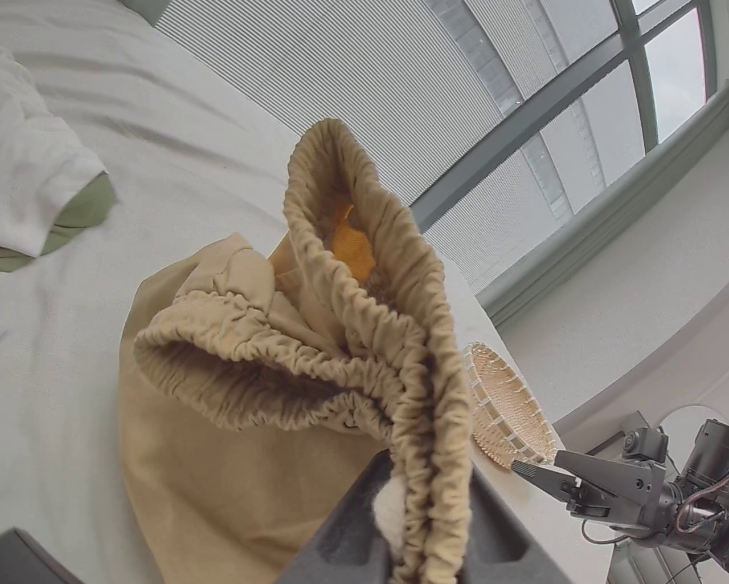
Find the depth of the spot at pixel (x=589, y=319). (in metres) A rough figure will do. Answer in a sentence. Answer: Seen from the camera, the spot at pixel (x=589, y=319) lies at a depth of 1.56 metres.
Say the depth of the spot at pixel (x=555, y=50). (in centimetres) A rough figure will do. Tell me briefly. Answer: The spot at pixel (x=555, y=50) sits 93 centimetres from the camera.
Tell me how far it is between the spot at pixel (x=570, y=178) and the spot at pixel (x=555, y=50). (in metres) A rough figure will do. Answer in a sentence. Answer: The spot at pixel (x=555, y=50) lies at a distance from the spot at pixel (x=570, y=178) of about 0.69 metres.
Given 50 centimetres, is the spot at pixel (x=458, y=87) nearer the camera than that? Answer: nope
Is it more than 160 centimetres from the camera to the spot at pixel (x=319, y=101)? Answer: nope
